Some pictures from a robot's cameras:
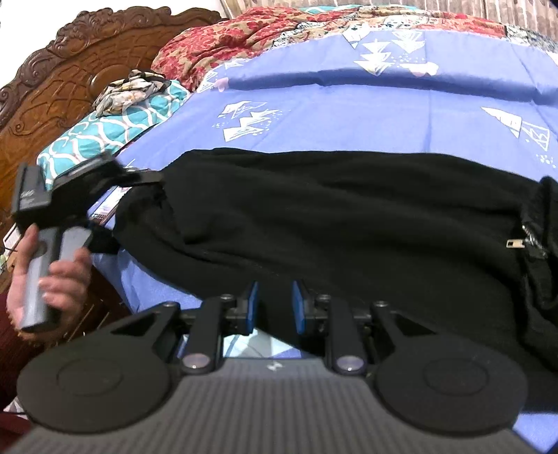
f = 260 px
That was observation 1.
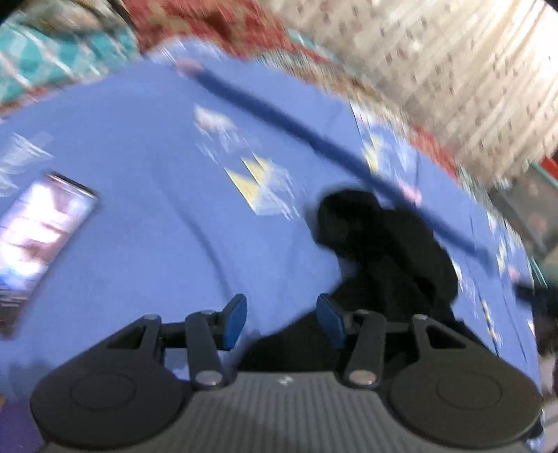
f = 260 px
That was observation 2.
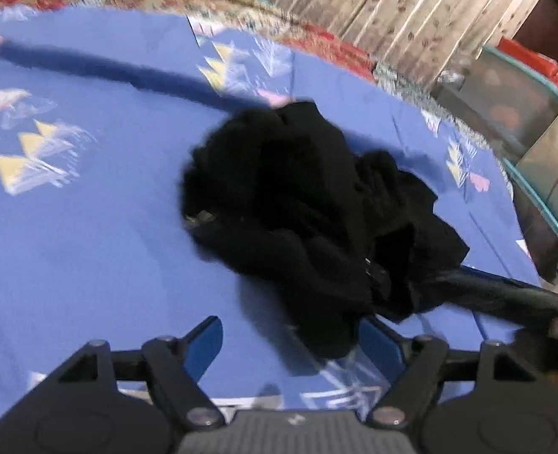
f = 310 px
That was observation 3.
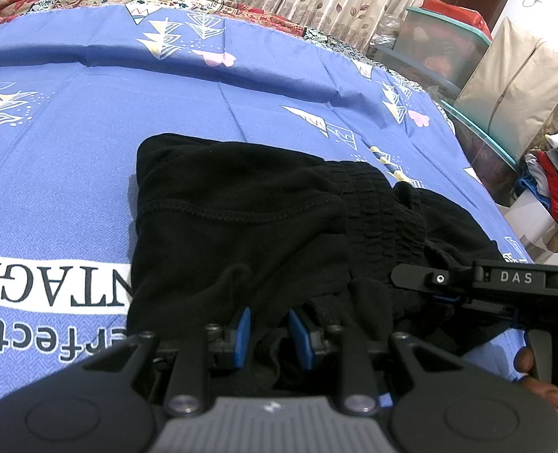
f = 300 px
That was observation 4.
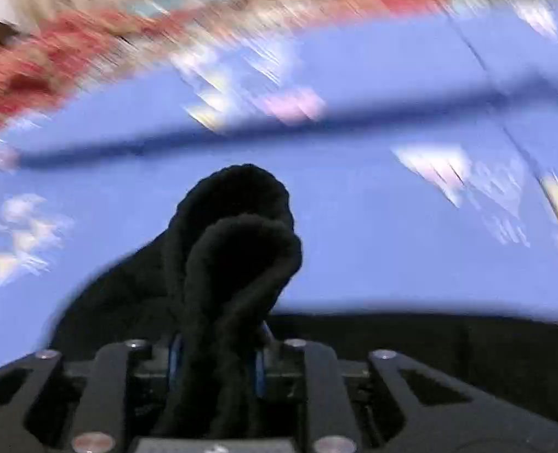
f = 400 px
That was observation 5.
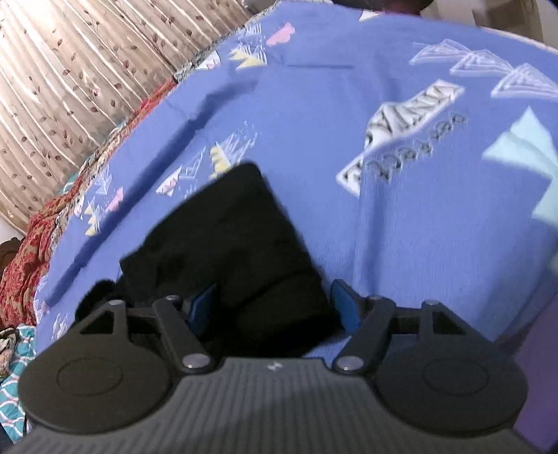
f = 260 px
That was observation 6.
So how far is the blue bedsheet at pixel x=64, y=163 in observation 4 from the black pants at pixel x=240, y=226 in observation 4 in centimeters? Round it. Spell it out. Seventeen centimetres
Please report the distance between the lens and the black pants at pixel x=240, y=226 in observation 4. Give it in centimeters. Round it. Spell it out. Sixteen centimetres
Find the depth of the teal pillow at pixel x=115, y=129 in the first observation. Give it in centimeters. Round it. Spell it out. Sixty-seven centimetres
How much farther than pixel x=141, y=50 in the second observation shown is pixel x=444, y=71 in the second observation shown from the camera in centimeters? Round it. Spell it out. Fifty centimetres
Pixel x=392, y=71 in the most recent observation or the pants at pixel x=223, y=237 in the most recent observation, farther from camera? Pixel x=392, y=71 in the most recent observation
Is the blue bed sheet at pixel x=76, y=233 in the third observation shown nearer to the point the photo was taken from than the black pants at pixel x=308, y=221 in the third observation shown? Yep
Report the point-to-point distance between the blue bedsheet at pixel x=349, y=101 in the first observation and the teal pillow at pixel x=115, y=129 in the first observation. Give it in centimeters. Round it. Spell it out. Sixty-eight centimetres
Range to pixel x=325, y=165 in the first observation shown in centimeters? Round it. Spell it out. Twenty-eight centimetres
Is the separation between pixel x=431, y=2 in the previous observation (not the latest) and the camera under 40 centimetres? Nope
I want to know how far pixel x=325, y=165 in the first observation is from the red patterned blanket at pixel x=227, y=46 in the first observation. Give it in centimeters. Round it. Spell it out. Ninety centimetres
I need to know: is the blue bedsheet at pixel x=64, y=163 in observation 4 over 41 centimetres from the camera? Nope
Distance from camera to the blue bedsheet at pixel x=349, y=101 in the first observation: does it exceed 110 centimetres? Nope
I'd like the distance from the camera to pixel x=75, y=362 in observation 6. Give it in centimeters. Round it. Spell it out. Four centimetres
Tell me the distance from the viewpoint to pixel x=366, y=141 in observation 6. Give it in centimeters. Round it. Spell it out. Eighteen centimetres
